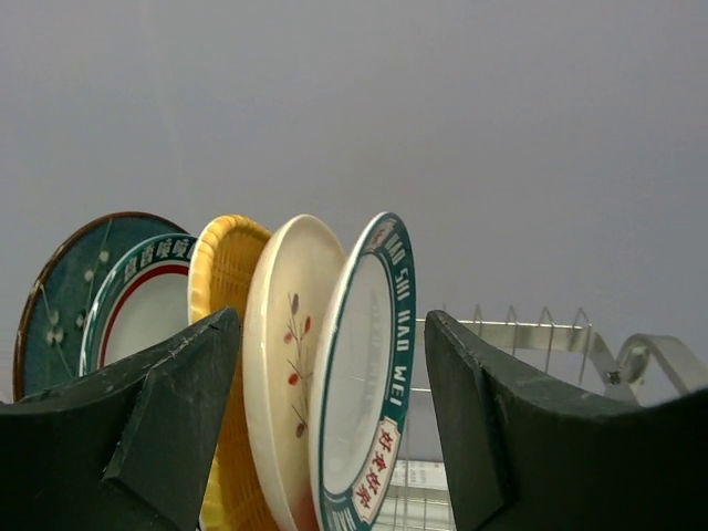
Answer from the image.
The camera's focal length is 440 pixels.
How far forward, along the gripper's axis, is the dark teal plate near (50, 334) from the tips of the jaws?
About 3.3 cm, forward only.
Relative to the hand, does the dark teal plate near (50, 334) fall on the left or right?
Left, no doubt.
